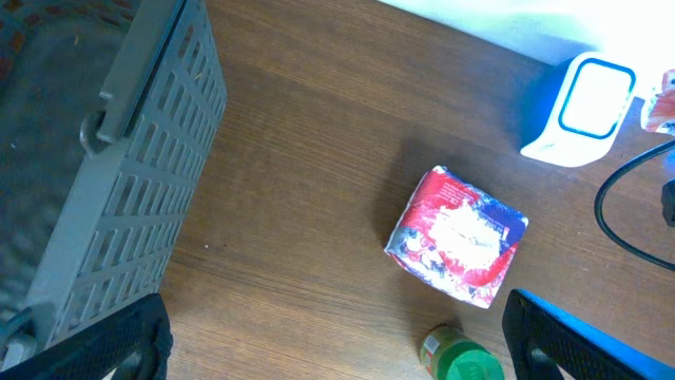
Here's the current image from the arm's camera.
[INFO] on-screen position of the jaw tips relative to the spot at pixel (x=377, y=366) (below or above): above
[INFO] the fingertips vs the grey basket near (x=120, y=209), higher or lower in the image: lower
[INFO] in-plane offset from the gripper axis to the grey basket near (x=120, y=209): left: 0.133 m / down: 0.029 m
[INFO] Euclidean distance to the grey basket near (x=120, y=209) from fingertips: 0.174 m
